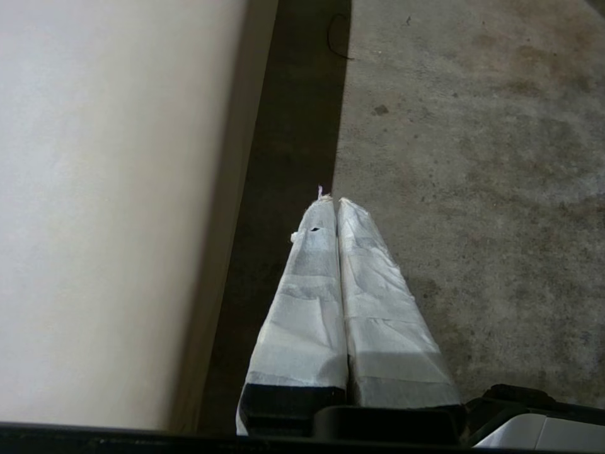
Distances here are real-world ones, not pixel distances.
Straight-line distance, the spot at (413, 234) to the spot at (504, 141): 24.3 cm.
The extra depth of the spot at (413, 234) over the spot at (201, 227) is 43.9 cm.
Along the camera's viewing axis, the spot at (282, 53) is 73.3 cm out.
